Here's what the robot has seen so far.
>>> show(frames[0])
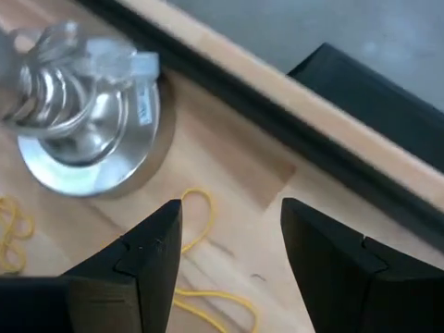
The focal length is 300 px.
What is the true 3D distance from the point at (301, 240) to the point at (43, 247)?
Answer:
Close to 25 cm.
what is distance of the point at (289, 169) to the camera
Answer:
I'd estimate 22 cm.
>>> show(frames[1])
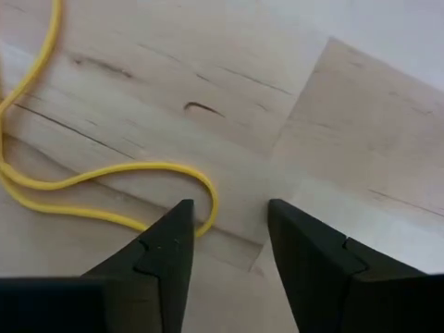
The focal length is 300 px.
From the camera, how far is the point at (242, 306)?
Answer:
That's 12 cm.
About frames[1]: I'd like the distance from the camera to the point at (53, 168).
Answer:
It's 11 cm away.
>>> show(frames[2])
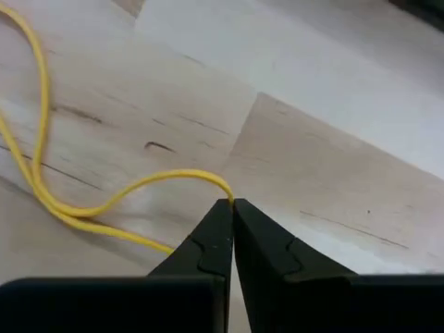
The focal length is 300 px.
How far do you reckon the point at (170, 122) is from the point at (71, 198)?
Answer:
My estimate is 5 cm.
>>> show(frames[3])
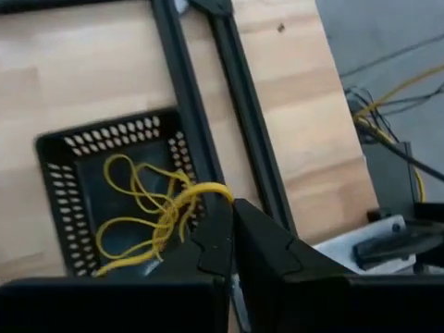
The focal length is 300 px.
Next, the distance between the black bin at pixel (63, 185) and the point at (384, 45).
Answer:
Roughly 132 cm.
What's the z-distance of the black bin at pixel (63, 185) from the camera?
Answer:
The black bin at pixel (63, 185) sits about 23 cm away.
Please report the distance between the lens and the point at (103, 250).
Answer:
It's about 26 cm away.
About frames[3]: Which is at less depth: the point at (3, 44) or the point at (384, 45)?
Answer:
The point at (3, 44), by the look of it.
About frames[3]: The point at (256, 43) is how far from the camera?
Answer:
Looks like 32 cm.
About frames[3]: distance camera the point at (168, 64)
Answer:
29 cm or so.
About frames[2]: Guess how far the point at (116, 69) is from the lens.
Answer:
It's roughly 11 cm from the lens.
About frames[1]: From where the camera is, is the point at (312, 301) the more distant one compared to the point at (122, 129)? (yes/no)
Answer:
No.
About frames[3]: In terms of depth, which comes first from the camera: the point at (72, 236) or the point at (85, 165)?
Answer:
The point at (72, 236).
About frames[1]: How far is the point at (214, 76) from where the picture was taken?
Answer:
I'd say 10 cm.
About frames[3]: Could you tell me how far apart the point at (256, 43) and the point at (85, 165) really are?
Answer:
About 21 cm.
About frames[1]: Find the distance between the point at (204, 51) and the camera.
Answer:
Estimated at 10 cm.
